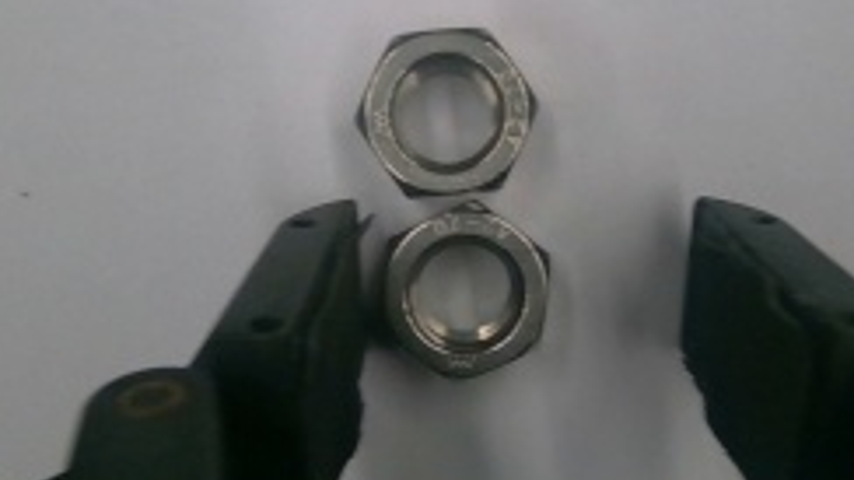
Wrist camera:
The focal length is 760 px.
Input: Could you tell me whether the metal nut @ (460, 352) would fit into a gap 10 millimetres wide?
Output: no
Input: Give me the range from the camera to the metal nut @ (460, 352). Answer in millimetres. No need to be exact. Write numbers in words.
Output: ninety-eight millimetres
